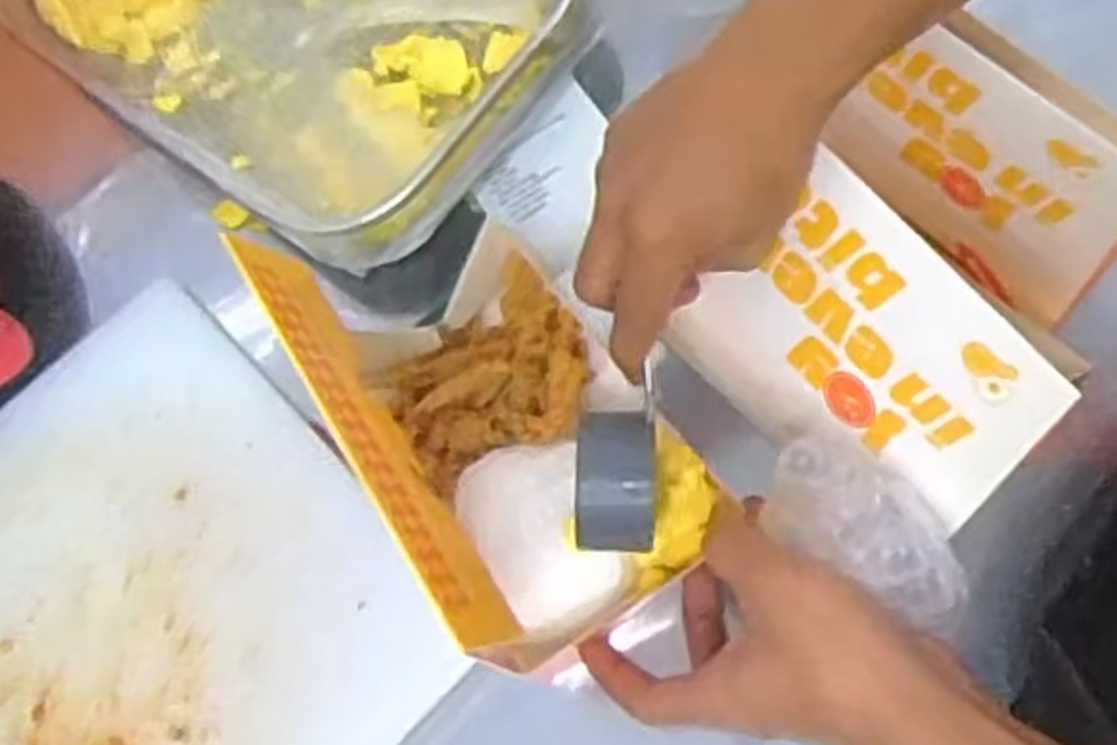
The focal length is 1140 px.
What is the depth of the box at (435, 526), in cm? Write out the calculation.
Opposite edges: (263, 244), (500, 669)
True size: about 19.8 cm
Size in pixels = sqrt((500 - 263)^2 + (669 - 244)^2) = 487 px
Depth = focal length * true size / size in pixels = 1140 * 19.8 / 487 = 46.3 cm
